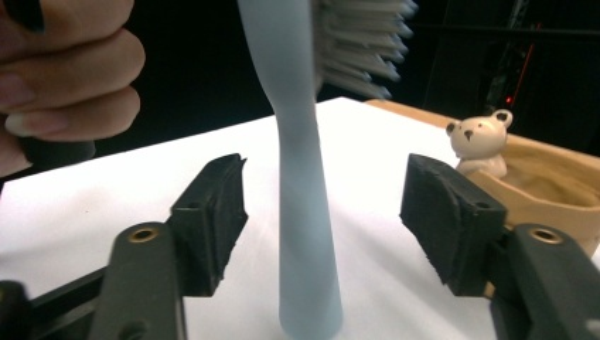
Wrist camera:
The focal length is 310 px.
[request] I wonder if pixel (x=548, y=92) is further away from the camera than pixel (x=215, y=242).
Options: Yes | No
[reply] Yes
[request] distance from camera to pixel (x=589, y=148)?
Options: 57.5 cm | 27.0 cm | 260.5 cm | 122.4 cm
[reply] 122.4 cm
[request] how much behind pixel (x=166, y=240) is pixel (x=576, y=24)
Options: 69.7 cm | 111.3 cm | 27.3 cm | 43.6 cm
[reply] 111.3 cm
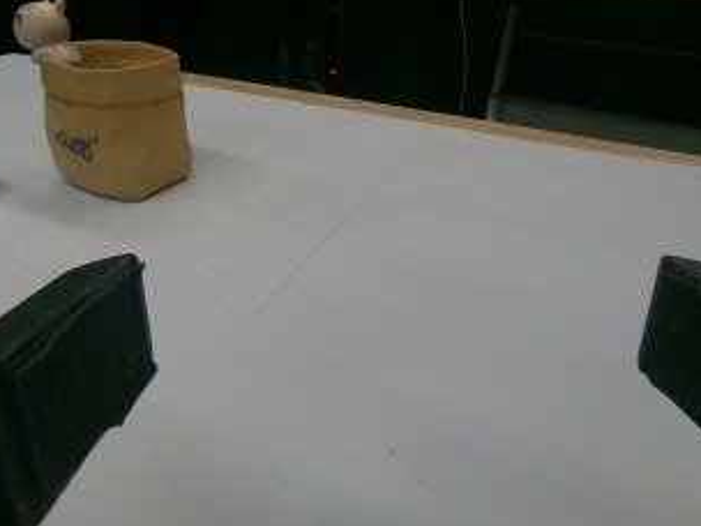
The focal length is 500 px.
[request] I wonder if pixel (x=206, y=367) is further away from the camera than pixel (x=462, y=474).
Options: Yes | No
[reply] Yes
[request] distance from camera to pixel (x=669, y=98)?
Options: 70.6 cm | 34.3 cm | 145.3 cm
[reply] 145.3 cm
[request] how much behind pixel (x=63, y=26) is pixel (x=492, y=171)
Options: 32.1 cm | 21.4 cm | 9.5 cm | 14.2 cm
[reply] 9.5 cm
